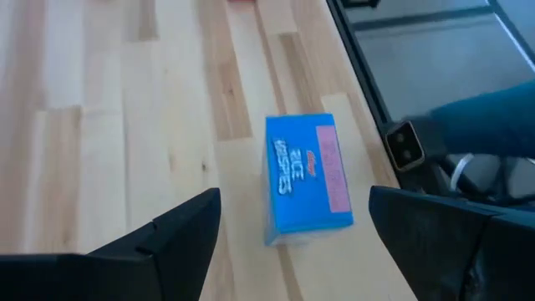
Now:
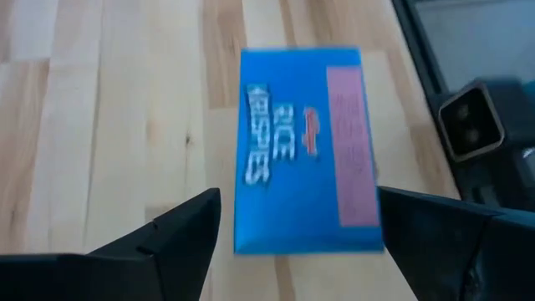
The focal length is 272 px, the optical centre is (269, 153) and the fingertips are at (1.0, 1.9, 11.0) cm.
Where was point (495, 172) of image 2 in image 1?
[423, 178]
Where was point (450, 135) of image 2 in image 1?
[394, 153]
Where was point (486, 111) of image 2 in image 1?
[414, 138]
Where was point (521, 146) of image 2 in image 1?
[435, 160]
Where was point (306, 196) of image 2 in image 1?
[312, 198]
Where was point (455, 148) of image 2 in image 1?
[397, 162]
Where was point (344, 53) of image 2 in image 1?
[324, 117]
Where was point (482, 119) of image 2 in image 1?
[412, 143]
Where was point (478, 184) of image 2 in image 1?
[414, 186]
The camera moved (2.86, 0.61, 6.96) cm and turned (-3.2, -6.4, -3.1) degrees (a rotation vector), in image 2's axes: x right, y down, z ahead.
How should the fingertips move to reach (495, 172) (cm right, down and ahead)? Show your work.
Same point in image 1: (423, 178)
Lens distortion: small
Without the rotation = (423, 178) rotated by (3.2, 6.4, 3.1) degrees = (464, 174)
Disparity in x = 464 - 495 = -31 px
Pixels from centre = 464 - 269 = 195 px
Depth = (focal length * move right - pixels from centre * move ahead) / disparity = (272 * 2.86 - 195 * 6.96) / (-31) = (777.92 - 1357.2) / (-31) = -579.28 / (-31) = 18.7 cm
Right of the camera: about 15.7 cm
Down from the camera: about 1.4 cm
Offset = (right, down, depth) - fingertips = (15.7, 1.4, 18.7) - (1.0, 1.9, 11.0) = (14.7, -0.5, 7.7) cm
If I closed now, would that point be between the fingertips? no
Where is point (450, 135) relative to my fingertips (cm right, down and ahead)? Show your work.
Same point in image 1: (394, 153)
Lens distortion: small, but the shift is too small to rely on once the turn is undone
Estimated depth: about 19.7 cm
Right of the camera: about 13.3 cm
Down from the camera: about -1.3 cm
Offset = (right, down, depth) - fingertips = (13.3, -1.3, 19.7) - (1.0, 1.9, 11.0) = (12.3, -3.2, 8.7) cm
If I closed now, would that point be between the fingertips? no
